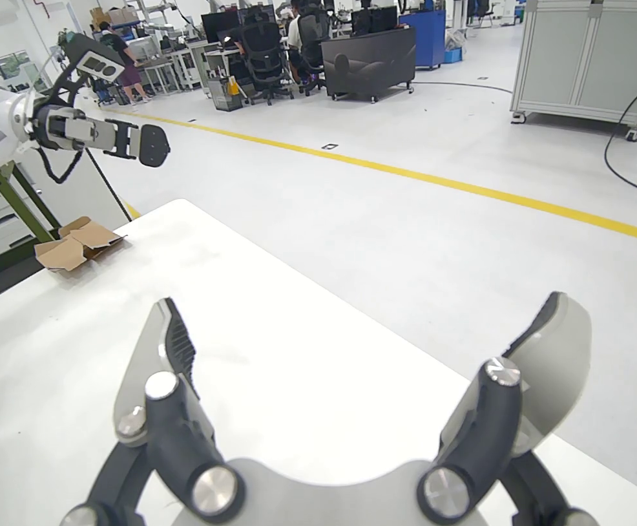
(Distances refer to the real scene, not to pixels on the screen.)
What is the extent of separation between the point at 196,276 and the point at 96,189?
1353mm

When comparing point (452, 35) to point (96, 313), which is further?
point (452, 35)

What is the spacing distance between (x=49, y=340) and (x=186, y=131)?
11.947ft

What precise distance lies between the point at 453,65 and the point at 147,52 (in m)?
4.26

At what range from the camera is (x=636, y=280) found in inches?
41.75

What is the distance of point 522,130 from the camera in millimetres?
2290

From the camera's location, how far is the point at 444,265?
1338 mm

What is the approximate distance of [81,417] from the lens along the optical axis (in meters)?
0.39

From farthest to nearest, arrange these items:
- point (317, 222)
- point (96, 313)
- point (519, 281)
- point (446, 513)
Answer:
point (317, 222) → point (519, 281) → point (96, 313) → point (446, 513)

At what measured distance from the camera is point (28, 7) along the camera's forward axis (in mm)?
4589

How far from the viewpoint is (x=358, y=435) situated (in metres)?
0.30

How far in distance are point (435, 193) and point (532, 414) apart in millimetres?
1896

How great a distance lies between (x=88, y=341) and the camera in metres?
0.49

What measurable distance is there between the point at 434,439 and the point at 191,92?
5.92 m

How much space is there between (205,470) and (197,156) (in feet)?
10.73

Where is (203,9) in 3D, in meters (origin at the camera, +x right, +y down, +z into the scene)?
(-1.895, -4.127, 5.084)

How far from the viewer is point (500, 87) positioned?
10.053 ft

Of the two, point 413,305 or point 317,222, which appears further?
point 317,222

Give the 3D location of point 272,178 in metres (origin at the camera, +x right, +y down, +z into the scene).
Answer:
(-0.352, -0.621, 2.317)

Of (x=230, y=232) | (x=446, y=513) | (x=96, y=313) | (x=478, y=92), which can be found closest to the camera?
(x=446, y=513)

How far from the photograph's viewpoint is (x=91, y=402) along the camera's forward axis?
15.94 inches

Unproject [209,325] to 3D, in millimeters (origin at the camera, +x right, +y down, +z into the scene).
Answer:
(-165, 93, 466)

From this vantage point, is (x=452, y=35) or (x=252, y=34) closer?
(x=252, y=34)
